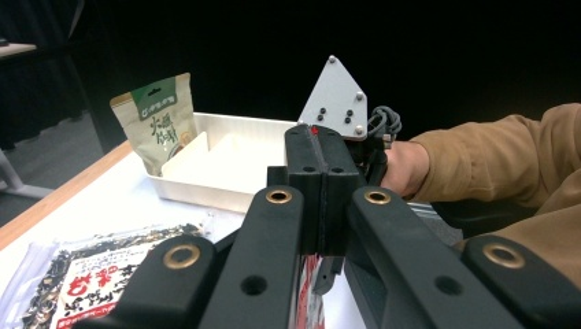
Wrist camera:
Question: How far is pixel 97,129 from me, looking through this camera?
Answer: 1.40 m.

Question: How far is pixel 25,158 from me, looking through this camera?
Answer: 1.87 m.

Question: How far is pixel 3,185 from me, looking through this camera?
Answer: 1.56 m.

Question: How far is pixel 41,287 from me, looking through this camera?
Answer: 0.32 m.

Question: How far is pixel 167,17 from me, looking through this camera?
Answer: 1.13 m.

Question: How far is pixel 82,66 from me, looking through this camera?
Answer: 1.25 m.

